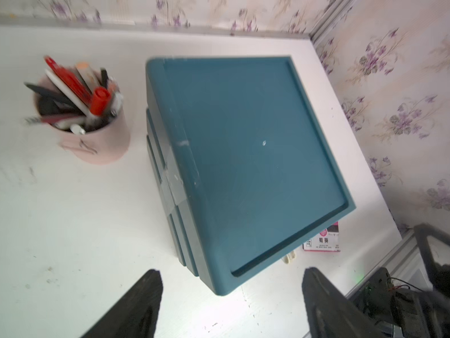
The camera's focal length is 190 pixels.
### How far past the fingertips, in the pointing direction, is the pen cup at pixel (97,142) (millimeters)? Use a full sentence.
Only counting the approach direction, the pen cup at pixel (97,142) is forward of the fingertip plane by 190 mm.

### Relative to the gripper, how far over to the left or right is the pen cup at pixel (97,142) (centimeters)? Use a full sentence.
To line the gripper up with the pen cup at pixel (97,142), it needs to move 18.9 cm left.

